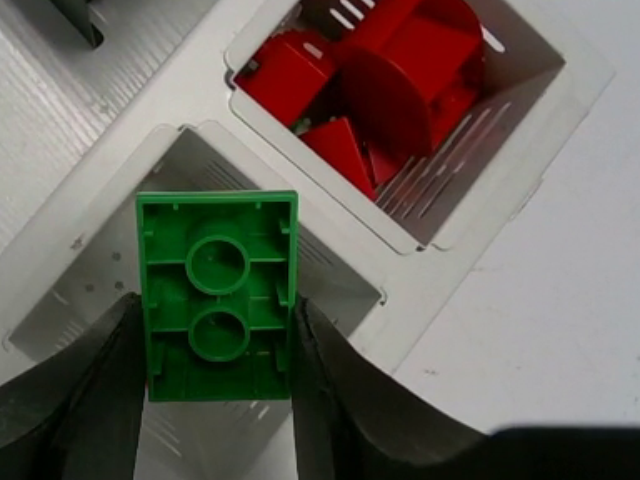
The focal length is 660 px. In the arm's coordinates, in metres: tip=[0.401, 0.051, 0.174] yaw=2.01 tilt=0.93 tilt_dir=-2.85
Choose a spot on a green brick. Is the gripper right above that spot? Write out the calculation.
Green brick: pixel (215, 290)
Going straight down, the gripper lands at: (221, 310)
Offset right in the picture: about -0.003 m
Offset up in the picture: about 0.005 m
Picture right, in the arm's axes = (cos(yaw), sin(yaw)) = (cos(2.01), sin(2.01)) = (-0.425, 0.905)
Picture up, in the arm's axes = (-sin(yaw), cos(yaw)) = (-0.905, -0.425)
Move = offset right * picture right + offset up * picture up = -0.003 * (-0.425, 0.905) + 0.005 * (-0.905, -0.425) = (-0.003, -0.005) m
Target = tip + move = (0.401, 0.051) + (-0.003, -0.005) = (0.398, 0.046) m
Distance to move = sqrt((-0.003)^2 + (-0.005)^2) = 0.006 m
Lined up (within 0.02 m)? 0.006 < 0.02, so yes
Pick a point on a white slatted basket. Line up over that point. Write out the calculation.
White slatted basket: pixel (57, 265)
Going straight down, the gripper lands at: (221, 310)
Offset right in the picture: about -0.039 m
Offset up in the picture: about 0.009 m
Picture right, in the arm's axes = (cos(yaw), sin(yaw)) = (cos(2.01), sin(2.01)) = (-0.425, 0.905)
Picture up, in the arm's axes = (-sin(yaw), cos(yaw)) = (-0.905, -0.425)
Move = offset right * picture right + offset up * picture up = -0.039 * (-0.425, 0.905) + 0.009 * (-0.905, -0.425) = (0.008, -0.039) m
Target = tip + move = (0.401, 0.051) + (0.008, -0.039) = (0.409, 0.012) m
Distance to move = sqrt(0.008^2 + (-0.039)^2) = 0.040 m
Lined up before moving (within 0.02 m)? 0.040 >= 0.02, so no
